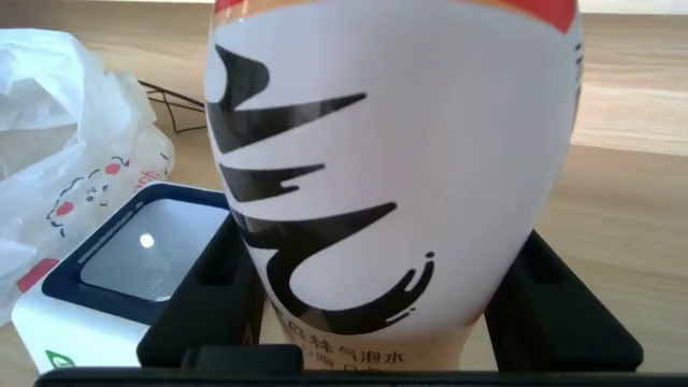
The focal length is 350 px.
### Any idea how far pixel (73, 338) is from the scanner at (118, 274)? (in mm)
34

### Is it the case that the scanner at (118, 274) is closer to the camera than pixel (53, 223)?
Yes.

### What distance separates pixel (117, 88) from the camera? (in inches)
12.5

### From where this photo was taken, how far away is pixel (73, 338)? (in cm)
16.2

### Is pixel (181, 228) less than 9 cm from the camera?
No.

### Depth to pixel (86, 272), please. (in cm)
18.4

